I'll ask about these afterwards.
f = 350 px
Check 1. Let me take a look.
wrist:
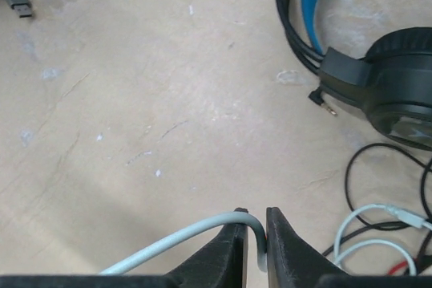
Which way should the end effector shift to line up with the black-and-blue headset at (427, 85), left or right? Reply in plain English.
In the photo, the black-and-blue headset at (427, 85) is found to the right of the gripper.

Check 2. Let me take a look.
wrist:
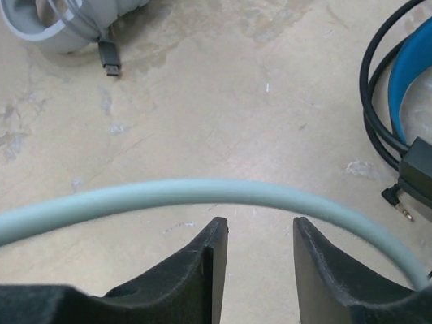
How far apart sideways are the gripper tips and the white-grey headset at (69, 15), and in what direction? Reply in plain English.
To be in line with the white-grey headset at (69, 15), the fingertips should slide 19.0 cm to the left.

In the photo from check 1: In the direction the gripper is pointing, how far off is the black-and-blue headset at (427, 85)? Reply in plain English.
The fingertips would come level with the black-and-blue headset at (427, 85) after a forward move of 8.8 cm.

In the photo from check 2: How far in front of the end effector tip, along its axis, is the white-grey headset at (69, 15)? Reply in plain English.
Along where the gripper points, the separation between its tips and the white-grey headset at (69, 15) is 26.8 cm.

